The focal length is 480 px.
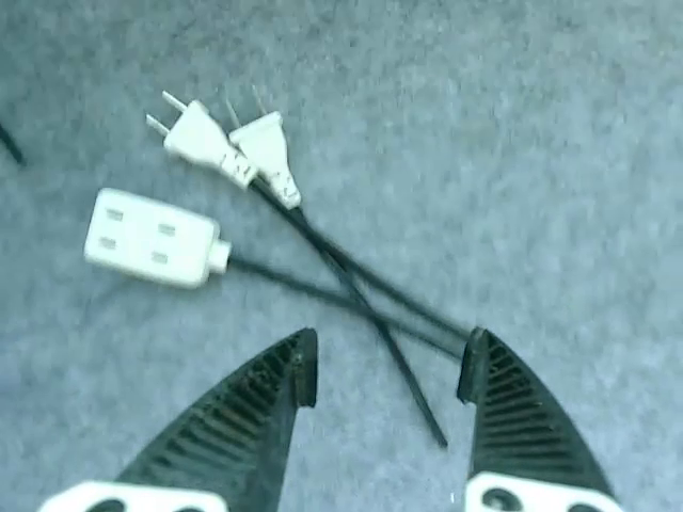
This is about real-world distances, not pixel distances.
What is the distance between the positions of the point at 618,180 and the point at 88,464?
0.933ft

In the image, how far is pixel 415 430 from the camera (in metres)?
0.235

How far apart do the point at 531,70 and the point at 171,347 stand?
8.34 inches

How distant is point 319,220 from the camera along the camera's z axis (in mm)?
224

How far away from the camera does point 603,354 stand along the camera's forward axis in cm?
23.2

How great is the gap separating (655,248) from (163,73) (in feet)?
0.792

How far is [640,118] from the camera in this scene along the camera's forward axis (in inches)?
8.87

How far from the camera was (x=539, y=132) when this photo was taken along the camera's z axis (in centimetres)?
22.4

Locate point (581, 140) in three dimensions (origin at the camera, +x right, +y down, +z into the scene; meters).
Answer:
(0.106, -0.054, 0.225)

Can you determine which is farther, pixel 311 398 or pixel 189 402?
pixel 189 402

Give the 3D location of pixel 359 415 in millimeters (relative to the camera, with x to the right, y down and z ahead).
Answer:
(3, 77, 234)

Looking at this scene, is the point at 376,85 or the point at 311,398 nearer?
the point at 311,398

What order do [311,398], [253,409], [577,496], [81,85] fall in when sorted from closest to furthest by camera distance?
[577,496]
[253,409]
[311,398]
[81,85]

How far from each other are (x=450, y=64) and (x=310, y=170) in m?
0.080

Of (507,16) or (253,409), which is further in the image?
(507,16)

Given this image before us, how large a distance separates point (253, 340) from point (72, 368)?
0.278 ft

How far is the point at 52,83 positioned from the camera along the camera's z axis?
0.215 meters

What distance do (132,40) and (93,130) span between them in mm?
44

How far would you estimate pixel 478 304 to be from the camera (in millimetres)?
230

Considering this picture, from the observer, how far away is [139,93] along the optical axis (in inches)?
8.52

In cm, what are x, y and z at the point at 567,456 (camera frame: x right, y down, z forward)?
(3.7, 3.5, 8.4)

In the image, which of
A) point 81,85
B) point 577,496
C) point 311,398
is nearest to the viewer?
point 577,496

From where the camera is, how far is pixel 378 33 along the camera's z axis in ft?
0.716
